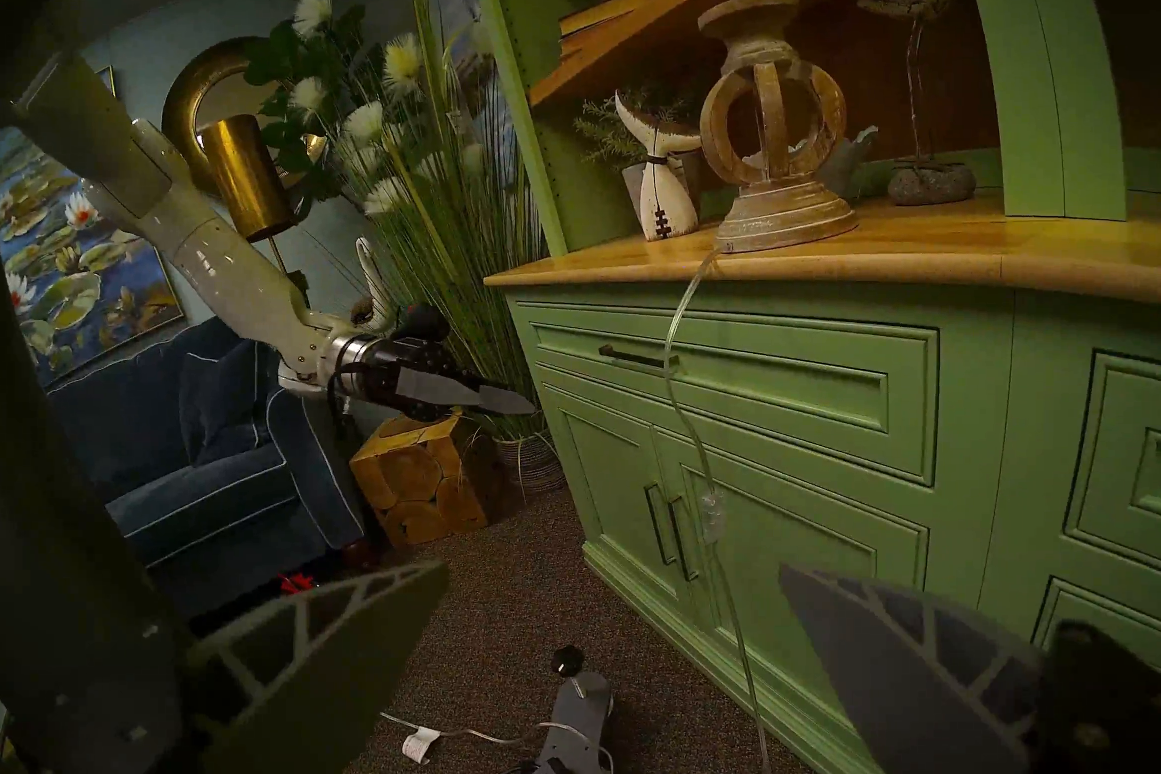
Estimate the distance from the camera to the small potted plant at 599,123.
82.5 centimeters

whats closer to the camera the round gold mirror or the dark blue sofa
the dark blue sofa

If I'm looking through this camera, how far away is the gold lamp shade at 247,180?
144.7 centimeters

